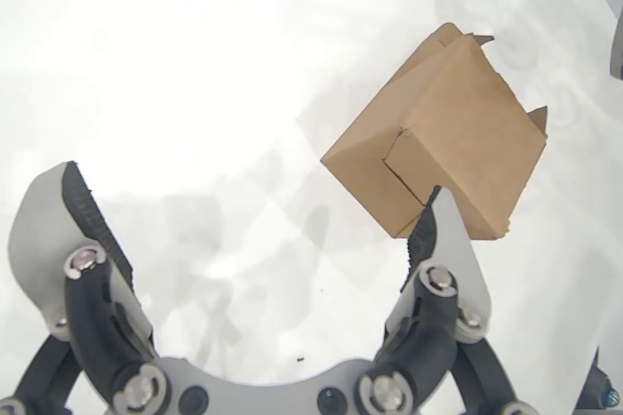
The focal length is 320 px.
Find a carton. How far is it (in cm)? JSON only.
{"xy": [447, 145], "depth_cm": 15.5}
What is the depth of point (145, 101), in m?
0.19
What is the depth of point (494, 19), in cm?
31.3
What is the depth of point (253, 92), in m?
0.21
